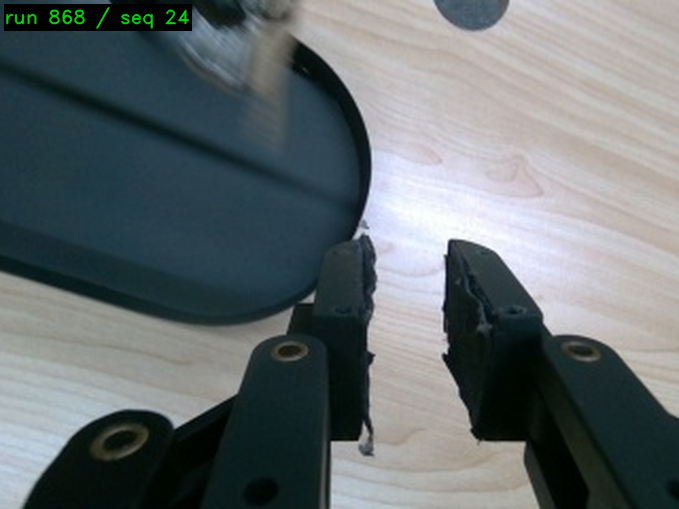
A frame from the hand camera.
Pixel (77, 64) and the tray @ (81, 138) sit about 4 cm from each other.
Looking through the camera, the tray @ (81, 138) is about 24 cm away.
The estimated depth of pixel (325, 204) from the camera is 26 cm.
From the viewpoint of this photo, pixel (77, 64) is 24 cm away.
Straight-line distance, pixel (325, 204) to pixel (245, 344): 9 cm.
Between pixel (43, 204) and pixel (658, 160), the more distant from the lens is pixel (658, 160).
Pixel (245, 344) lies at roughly 25 cm from the camera.
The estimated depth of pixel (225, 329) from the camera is 25 cm.
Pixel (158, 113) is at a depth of 25 cm.
